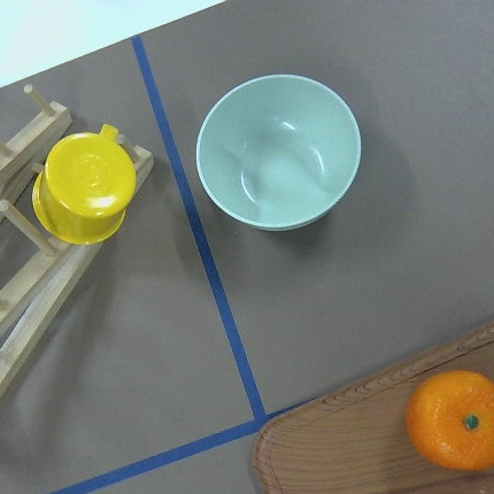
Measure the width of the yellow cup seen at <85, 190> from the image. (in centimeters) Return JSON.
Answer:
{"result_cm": 8.2}
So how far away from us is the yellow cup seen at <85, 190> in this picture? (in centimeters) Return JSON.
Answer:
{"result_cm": 37.8}
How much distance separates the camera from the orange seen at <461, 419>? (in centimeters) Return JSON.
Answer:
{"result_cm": 36.7}
